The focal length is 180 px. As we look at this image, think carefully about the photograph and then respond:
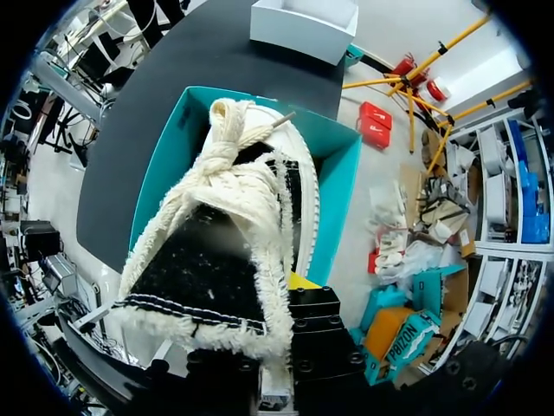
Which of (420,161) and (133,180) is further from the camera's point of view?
(420,161)

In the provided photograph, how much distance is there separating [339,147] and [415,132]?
177.3cm

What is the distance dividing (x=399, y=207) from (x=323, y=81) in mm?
1183

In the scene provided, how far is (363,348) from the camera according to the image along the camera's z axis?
93.8cm

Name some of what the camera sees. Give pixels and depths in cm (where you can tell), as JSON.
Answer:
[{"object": "shoebox", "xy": [338, 199], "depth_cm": 26.5}, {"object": "sneaker", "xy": [229, 235]}]

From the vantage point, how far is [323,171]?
1.177 feet

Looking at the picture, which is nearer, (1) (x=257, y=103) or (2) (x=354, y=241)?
(1) (x=257, y=103)

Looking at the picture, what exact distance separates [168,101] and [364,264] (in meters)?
1.45

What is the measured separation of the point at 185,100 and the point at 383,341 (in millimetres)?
1435

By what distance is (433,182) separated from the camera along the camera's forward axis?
44.01 inches

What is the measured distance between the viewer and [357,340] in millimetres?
1039

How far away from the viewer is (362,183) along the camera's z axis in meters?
1.23

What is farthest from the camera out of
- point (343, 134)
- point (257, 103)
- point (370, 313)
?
point (370, 313)

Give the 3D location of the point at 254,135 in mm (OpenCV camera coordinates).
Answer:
(-15, -44, 109)

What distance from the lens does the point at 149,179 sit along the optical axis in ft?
0.70

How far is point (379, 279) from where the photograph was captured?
1.11 metres

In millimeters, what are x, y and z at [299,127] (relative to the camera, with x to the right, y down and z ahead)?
(36, -130, 283)

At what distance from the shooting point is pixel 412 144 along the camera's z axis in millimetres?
1262
